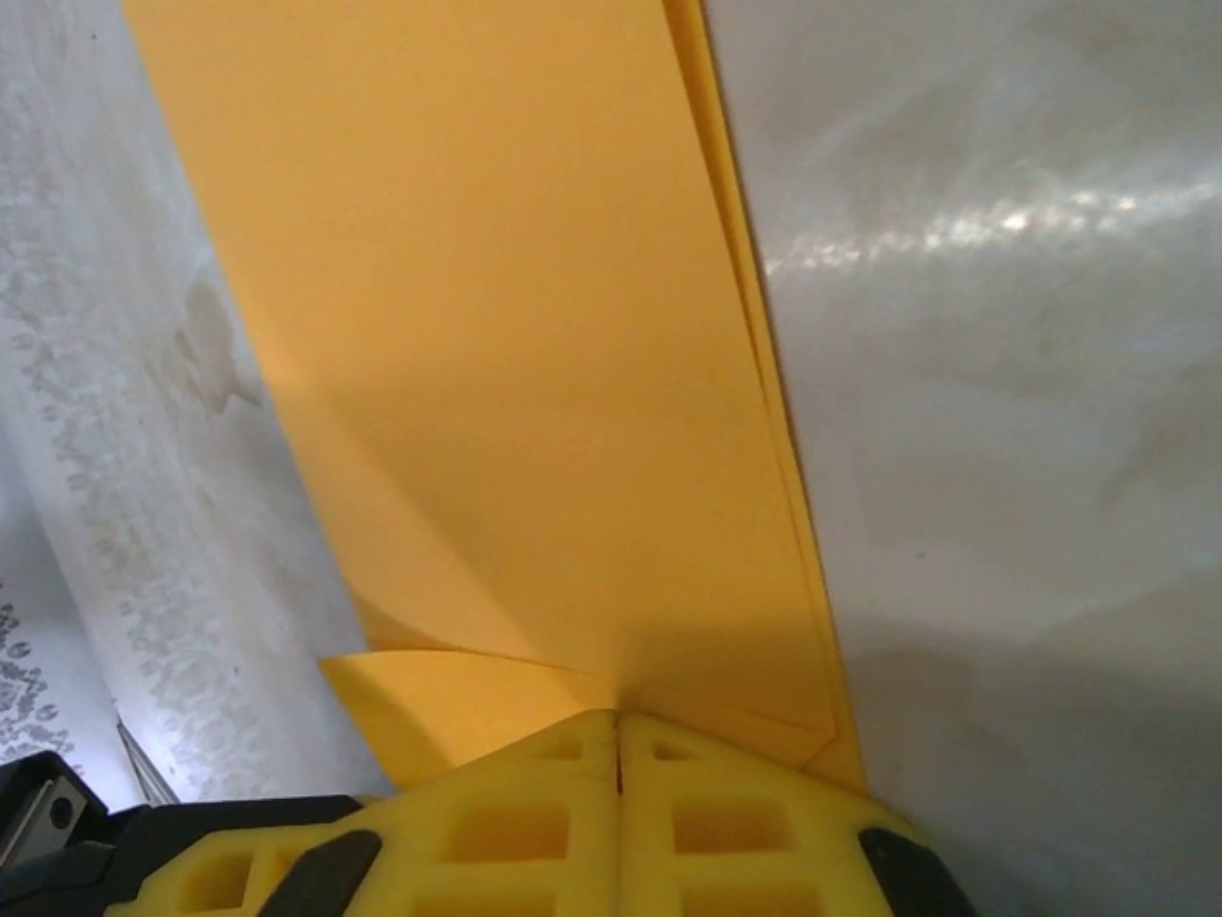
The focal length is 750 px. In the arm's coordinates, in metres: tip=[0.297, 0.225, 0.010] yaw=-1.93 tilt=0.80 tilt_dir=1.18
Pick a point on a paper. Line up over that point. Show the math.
Paper: pixel (472, 211)
Spot straight below the gripper: (626, 742)
Error right in the picture ≈ -0.023 m
Error up in the picture ≈ 0.062 m
Picture right, in the arm's axes = (cos(yaw), sin(yaw)) = (cos(-1.93), sin(-1.93)) = (-0.352, -0.936)
Picture up, in the arm's axes = (-sin(yaw), cos(yaw)) = (0.936, -0.352)
Move = error right × picture right + error up × picture up = -0.023 × (-0.352, -0.936) + 0.062 × (0.936, -0.352) = (0.066, 0.000) m
Goal = tip + move = (0.297, 0.225) + (0.066, 0.000) = (0.363, 0.225) m
Distance to move = √(0.066² + 0.000²) = 0.066 m
Already lined up (within 0.02 m)? 0.066 ≥ 0.02, so no
